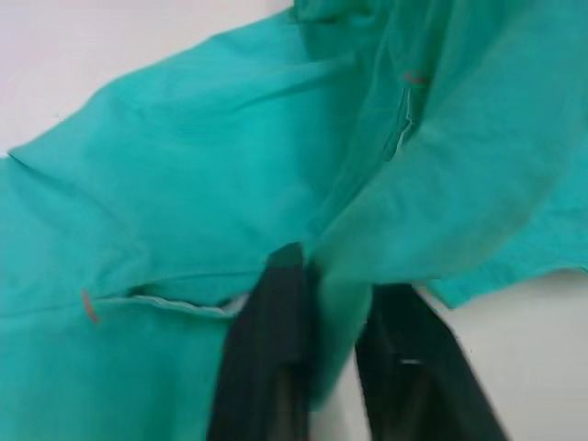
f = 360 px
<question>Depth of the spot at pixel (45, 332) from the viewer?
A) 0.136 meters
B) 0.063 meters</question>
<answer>A</answer>
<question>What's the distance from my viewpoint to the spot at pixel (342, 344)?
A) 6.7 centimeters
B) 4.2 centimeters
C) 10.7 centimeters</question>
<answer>A</answer>
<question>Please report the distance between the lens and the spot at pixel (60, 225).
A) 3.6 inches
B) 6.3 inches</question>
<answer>B</answer>
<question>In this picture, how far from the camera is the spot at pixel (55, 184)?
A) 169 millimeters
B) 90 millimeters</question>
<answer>A</answer>
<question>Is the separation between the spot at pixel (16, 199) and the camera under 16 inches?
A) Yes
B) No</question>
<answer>A</answer>
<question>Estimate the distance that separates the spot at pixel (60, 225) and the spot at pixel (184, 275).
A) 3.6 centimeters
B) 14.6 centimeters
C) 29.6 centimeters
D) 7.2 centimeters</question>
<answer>D</answer>
